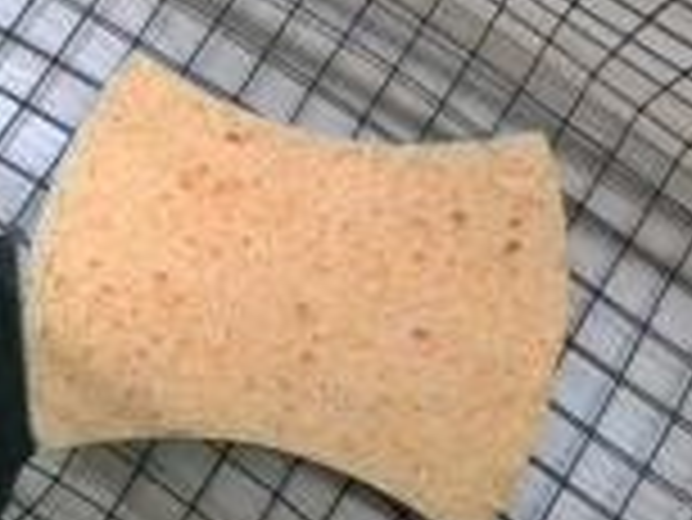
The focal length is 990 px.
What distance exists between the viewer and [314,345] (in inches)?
7.14

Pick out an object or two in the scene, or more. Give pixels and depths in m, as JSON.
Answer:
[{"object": "orange sponge", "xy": [309, 282], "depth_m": 0.183}]

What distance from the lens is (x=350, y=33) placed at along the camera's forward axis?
22.1cm

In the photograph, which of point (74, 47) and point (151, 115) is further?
point (74, 47)

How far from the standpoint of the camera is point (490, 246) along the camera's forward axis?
18.7 cm

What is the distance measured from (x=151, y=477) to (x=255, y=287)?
51 millimetres

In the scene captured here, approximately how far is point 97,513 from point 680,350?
0.421ft

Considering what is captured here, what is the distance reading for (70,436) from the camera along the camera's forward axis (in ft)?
0.59

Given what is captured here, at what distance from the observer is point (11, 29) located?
217mm

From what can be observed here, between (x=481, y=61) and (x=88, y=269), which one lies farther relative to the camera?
(x=481, y=61)

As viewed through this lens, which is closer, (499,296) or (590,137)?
(499,296)

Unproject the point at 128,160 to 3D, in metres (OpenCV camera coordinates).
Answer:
(-0.042, -0.019, 0.185)

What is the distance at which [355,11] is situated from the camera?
22.3cm

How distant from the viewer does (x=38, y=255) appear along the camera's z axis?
18.1 cm

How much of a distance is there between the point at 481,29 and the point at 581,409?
0.286 ft

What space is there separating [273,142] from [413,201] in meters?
0.03

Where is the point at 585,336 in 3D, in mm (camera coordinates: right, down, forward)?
(51, 16, 215)

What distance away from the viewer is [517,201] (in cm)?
18.9
